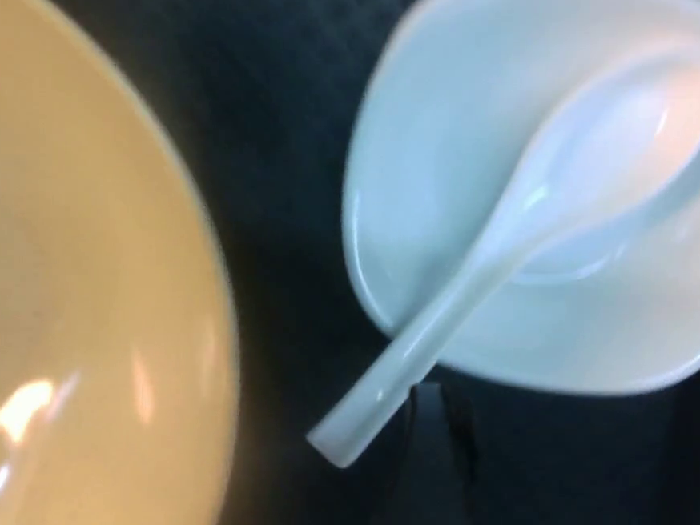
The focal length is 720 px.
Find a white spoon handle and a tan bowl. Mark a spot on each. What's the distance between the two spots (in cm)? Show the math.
White spoon handle: pixel (343, 435), depth ~ 20.3 cm
Tan bowl: pixel (30, 371), depth ~ 24.1 cm
Difference in the image plane ~ 10.4 cm
Depth difference = 24.1 - 20.3 = 3.8 cm
Straight-line distance = sqrt(difference in the image plane**2 + depth difference**2) = sqrt(10.4**2 + 3.8**2) = 11.1 cm
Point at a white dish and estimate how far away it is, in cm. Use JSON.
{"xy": [620, 311], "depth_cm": 22.7}
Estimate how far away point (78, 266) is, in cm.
22.7
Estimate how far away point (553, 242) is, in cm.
22.4
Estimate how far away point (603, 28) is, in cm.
20.6
